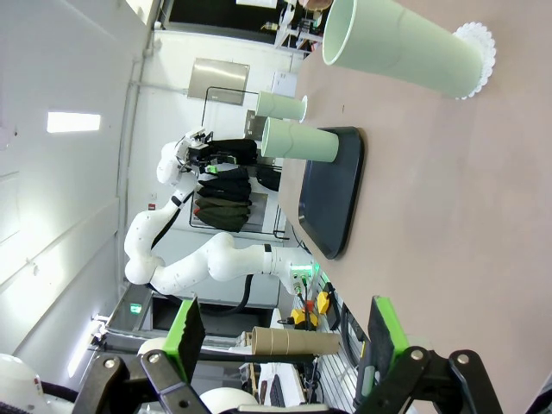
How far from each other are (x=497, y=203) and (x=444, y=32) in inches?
6.88

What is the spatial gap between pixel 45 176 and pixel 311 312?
238.3 cm

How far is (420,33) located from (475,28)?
10.8 cm

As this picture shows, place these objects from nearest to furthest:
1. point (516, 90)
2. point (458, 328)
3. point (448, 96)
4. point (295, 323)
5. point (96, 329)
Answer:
1. point (516, 90)
2. point (458, 328)
3. point (448, 96)
4. point (295, 323)
5. point (96, 329)

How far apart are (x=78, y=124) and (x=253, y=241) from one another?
3.01 metres

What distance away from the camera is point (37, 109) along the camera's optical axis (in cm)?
178.0

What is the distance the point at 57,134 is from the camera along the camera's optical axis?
2150 millimetres

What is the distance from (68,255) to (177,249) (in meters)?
2.00

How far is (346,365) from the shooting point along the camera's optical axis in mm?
792

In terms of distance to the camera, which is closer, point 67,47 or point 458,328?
point 458,328

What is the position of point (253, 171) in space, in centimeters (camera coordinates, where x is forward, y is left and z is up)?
(450.8, 35.2, 69.1)

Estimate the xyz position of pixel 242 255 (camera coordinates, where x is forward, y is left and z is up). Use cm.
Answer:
(109.1, 12.1, -13.0)

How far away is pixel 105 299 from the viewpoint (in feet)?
12.21

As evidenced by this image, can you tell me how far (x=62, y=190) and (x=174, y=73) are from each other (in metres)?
2.39

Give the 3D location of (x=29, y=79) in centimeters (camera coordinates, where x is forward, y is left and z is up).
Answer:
(157.8, 178.6, 100.3)

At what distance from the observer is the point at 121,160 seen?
12.340 ft

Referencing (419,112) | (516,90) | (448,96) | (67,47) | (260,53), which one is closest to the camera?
(516,90)

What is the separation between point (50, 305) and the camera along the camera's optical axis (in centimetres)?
224.6

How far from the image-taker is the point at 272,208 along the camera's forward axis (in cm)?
470.9

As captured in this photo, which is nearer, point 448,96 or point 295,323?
point 448,96

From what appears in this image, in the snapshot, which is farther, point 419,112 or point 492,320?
point 419,112

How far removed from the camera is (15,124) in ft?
5.09

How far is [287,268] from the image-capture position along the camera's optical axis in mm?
1120
